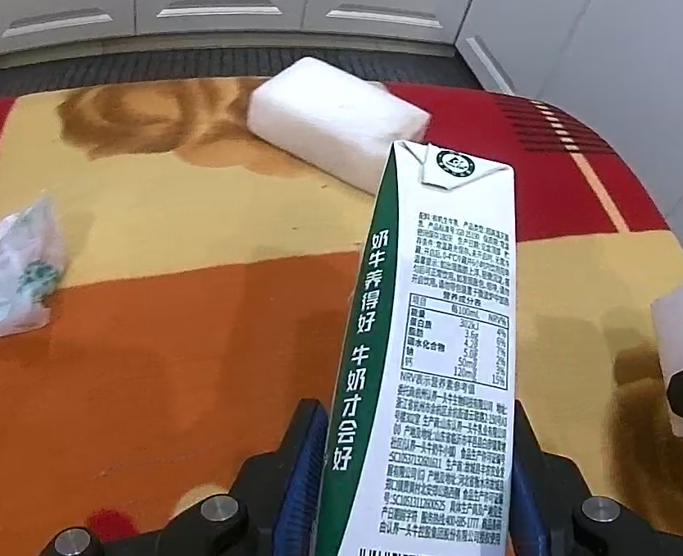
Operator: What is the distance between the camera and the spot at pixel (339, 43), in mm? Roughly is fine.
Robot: 1357mm.
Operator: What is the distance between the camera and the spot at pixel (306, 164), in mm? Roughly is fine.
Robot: 278mm.
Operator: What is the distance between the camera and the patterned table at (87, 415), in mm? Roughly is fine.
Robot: 178mm.
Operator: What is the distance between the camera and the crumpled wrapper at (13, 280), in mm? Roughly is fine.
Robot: 182mm.
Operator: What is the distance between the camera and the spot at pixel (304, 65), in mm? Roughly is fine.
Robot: 283mm.
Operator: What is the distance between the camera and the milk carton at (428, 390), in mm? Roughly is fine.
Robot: 95mm.
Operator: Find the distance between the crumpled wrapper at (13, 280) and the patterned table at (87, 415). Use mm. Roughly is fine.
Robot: 65mm.
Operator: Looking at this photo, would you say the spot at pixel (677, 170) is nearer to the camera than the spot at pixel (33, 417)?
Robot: No.
